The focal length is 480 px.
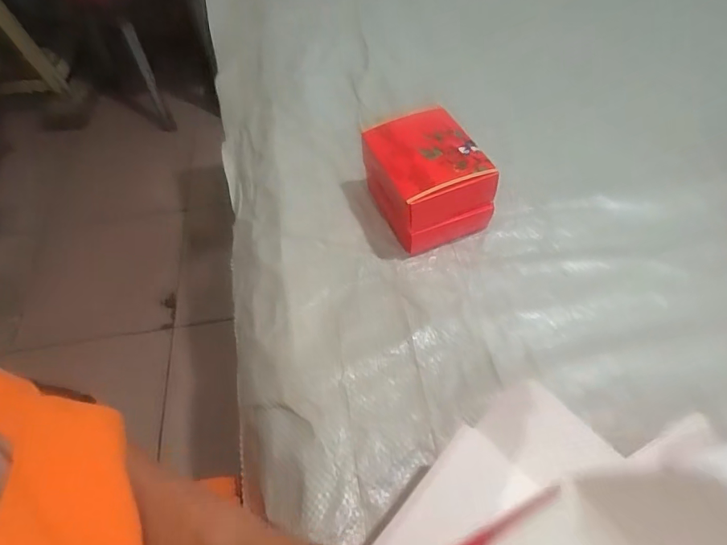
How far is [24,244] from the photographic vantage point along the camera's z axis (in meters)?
1.56

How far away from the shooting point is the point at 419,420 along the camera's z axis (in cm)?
35.8

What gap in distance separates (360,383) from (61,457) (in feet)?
0.69

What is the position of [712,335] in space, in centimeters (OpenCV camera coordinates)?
(28.3, 5.1, 38.5)

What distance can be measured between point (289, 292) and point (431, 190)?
15.7 cm

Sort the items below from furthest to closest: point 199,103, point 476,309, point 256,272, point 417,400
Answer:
point 199,103 → point 256,272 → point 476,309 → point 417,400

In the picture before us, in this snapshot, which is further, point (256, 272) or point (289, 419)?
point (256, 272)

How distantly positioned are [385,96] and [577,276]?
1.271 ft

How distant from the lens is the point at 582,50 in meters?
0.96

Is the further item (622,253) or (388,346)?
(622,253)

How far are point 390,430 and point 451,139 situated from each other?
0.845 ft

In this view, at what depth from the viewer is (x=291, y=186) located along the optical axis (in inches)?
20.68

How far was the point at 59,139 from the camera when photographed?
1734 mm

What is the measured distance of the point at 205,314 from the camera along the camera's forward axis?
4.254ft

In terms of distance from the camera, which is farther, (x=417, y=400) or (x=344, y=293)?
(x=344, y=293)

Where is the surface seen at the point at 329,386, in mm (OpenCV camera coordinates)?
(-27, 91, 380)

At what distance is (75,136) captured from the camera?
173.2 cm

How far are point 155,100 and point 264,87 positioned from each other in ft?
4.22

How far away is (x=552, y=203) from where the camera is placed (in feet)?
1.56

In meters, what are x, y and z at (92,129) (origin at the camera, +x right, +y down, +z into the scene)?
(-0.986, -0.522, 1.727)

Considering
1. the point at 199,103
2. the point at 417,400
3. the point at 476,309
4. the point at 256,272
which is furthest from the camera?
the point at 199,103

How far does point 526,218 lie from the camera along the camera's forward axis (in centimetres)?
47.1

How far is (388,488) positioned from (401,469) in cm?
1.5
